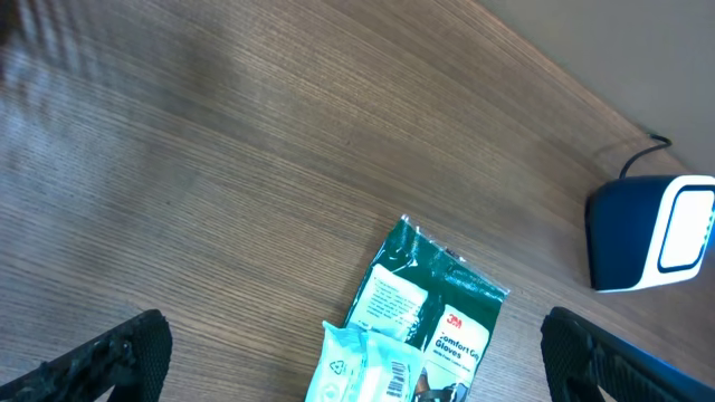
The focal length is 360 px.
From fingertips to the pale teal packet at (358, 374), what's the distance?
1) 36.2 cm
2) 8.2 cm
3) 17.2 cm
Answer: 3
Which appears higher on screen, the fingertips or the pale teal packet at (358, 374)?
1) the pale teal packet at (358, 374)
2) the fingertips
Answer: 2
